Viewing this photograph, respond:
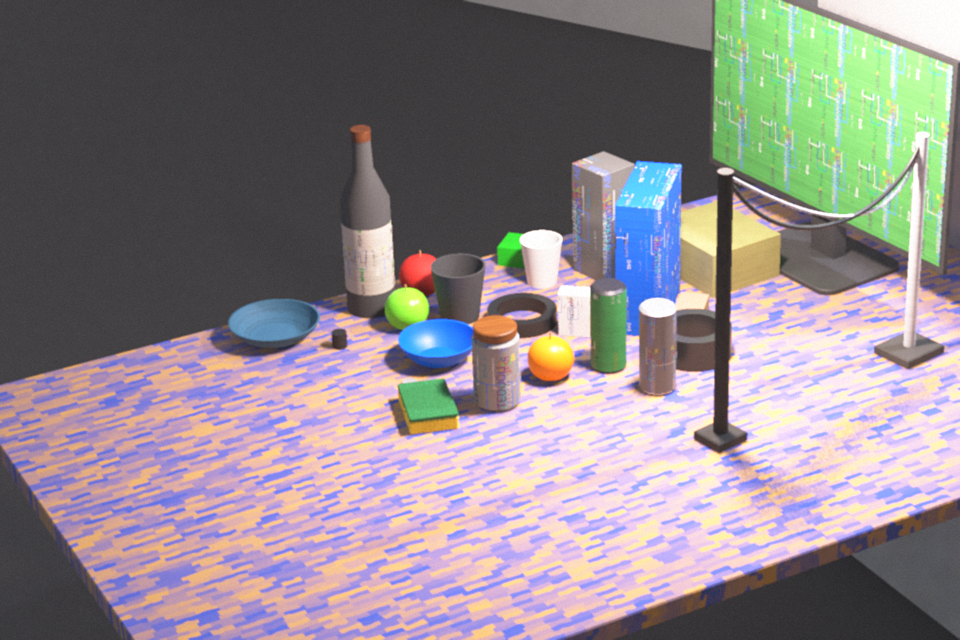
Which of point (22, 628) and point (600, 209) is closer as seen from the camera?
point (600, 209)

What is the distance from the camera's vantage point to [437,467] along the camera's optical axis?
2.941m

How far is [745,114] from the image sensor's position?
3517 mm

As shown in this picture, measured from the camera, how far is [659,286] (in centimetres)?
321.2

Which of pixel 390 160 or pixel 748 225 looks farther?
pixel 390 160

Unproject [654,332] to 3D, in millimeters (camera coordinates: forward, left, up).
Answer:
(3046, -246, -18)

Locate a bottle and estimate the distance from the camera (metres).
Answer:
[366,233], 3.276 metres

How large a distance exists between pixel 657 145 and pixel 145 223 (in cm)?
137.7

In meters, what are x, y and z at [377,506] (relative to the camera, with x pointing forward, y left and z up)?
(2.858, 0.136, -0.247)

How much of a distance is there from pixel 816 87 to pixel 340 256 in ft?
6.796

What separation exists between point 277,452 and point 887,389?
0.874m

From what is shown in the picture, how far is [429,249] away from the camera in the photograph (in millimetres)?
5239

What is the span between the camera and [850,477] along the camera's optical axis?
288.1 cm

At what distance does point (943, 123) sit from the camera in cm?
313.4

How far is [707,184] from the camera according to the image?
552.7 cm

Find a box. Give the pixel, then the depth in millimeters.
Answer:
(747, 250), 3365 millimeters

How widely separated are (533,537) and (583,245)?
2.520 feet

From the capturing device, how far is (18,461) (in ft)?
9.821

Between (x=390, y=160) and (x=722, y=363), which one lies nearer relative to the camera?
(x=722, y=363)
